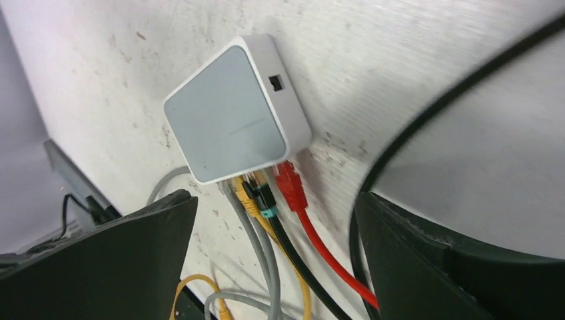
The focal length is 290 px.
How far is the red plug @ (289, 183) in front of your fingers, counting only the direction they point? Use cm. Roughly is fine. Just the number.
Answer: 2
